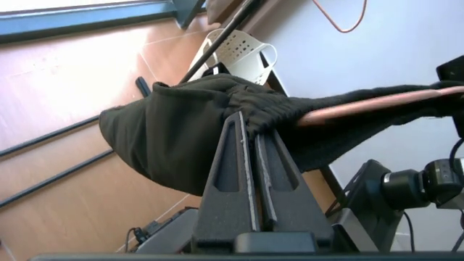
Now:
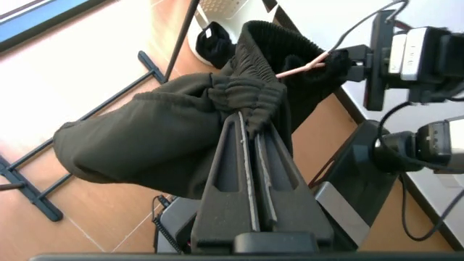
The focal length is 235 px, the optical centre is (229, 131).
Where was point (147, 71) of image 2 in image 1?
[141, 96]
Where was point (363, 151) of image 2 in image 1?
[374, 185]
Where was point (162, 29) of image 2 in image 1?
[161, 60]
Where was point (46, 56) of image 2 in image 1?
[38, 61]
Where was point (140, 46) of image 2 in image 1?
[139, 73]
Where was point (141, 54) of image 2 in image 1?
[139, 79]
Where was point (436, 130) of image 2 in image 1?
[444, 164]
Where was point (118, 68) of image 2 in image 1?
[113, 88]
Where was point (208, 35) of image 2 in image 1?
[215, 73]
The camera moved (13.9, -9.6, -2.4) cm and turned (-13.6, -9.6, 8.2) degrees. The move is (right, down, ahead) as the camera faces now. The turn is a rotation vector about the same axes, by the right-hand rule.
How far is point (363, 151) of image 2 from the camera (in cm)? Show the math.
In image 1: (374, 185)
Lens distortion: small
Corrected for the turn = (374, 185) rotated by (13.6, 9.6, -8.2) degrees = (435, 105)
Disparity in x = 435 − 363 = 72 px
Pixels from centre = 435 − 229 = 206 px
Depth = (focal length × move right − pixels from centre × move ahead) ÷ disparity = (235 × 13.9 − 206 × (-2.4)) ÷ 72 = (3266.5 − (-494.4)) ÷ 72 = 3760.9 ÷ 72 = 52.2 cm
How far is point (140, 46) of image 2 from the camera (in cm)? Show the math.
In image 1: (139, 73)
Lens distortion: small
Corrected for the turn = (139, 73) rotated by (13.6, 9.6, -8.2) degrees = (165, 26)
Disparity in x = 165 − 140 = 25 px
Pixels from centre = 165 − 229 = -64 px
Depth = (focal length × move right − pixels from centre × move ahead) ÷ disparity = (235 × 13.9 − (-64) × (-2.4)) ÷ 25 = (3266.5 − 153.6) ÷ 25 = 3112.9 ÷ 25 = 124.5 cm
